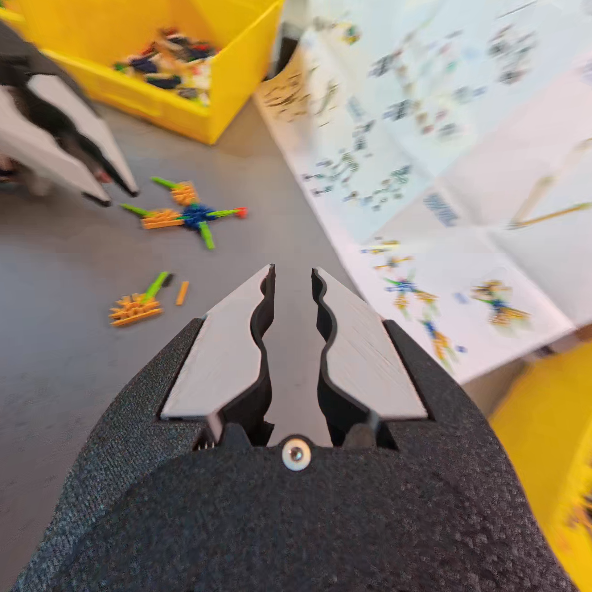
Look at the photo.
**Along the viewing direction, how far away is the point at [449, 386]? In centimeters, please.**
About 7.1 centimeters

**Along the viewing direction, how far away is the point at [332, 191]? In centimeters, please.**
About 35.6 centimeters

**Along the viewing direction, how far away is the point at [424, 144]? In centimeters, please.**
About 26.7 centimeters

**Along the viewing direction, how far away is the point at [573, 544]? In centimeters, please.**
About 21.4 centimeters

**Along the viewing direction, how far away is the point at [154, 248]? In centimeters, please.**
About 25.8 centimeters

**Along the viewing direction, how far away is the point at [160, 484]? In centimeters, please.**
About 4.7 centimeters

